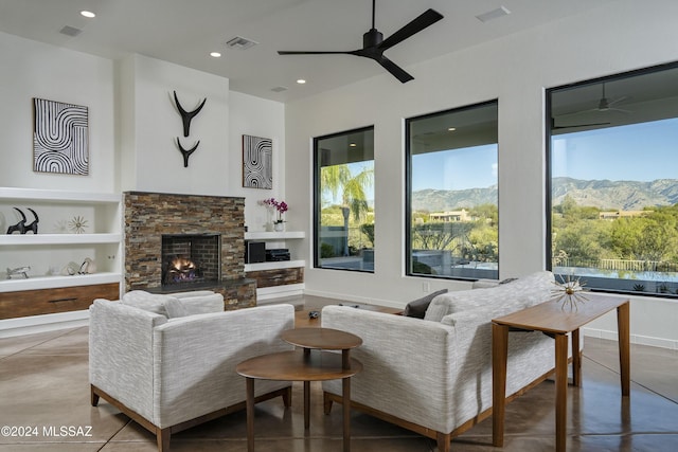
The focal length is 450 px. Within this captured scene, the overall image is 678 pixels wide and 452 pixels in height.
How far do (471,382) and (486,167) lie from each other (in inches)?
151

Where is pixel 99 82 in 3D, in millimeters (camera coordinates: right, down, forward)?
(-3154, -1894, 5898)

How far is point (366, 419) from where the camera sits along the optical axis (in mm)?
2709

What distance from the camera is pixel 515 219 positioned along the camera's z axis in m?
5.21

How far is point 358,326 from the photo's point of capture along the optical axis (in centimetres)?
263

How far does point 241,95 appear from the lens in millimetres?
7422

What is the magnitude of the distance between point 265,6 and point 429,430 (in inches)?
163

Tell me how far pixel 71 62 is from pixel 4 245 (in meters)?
2.41

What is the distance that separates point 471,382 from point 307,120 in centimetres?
608

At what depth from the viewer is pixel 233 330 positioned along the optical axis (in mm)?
2568

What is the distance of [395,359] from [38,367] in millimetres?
3147

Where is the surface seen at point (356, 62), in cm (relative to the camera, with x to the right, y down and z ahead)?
(24, -221, 608)

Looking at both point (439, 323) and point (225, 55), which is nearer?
point (439, 323)

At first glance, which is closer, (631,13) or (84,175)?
(631,13)

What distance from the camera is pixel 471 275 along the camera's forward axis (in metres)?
5.77

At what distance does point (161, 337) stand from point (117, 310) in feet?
1.76

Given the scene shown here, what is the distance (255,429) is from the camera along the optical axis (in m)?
2.58

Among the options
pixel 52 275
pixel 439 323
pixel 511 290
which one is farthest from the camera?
pixel 52 275

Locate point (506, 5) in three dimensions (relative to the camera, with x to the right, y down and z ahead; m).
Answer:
(1.70, -2.23, 4.53)

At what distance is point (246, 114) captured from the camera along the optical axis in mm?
7516

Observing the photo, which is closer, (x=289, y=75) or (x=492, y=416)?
(x=492, y=416)

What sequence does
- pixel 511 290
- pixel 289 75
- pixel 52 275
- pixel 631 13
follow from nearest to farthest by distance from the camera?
pixel 511 290 → pixel 631 13 → pixel 52 275 → pixel 289 75

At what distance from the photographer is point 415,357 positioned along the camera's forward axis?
2.33m
